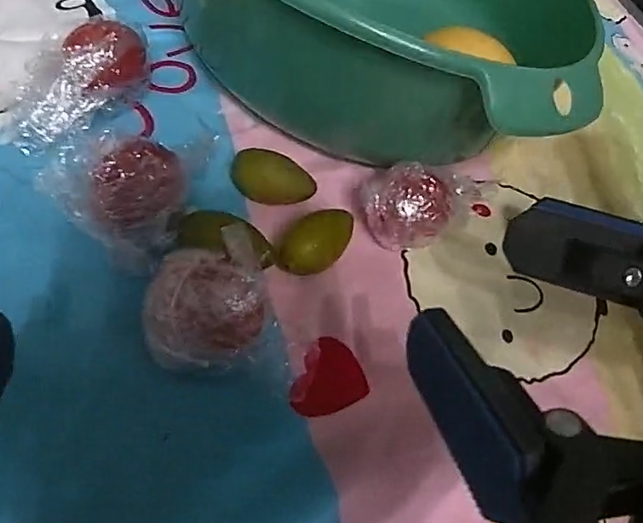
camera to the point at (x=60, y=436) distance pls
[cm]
The depth is 12.4 centimetres.
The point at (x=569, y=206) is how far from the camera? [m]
Somewhere near 0.150 metres.
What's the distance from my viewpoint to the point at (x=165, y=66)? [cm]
I'd say 20.4 centimetres.
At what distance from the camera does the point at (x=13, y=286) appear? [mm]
139 millimetres or so.
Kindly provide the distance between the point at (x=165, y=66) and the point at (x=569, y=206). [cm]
Around 16.9 centimetres.
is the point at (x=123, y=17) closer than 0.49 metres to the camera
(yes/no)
yes
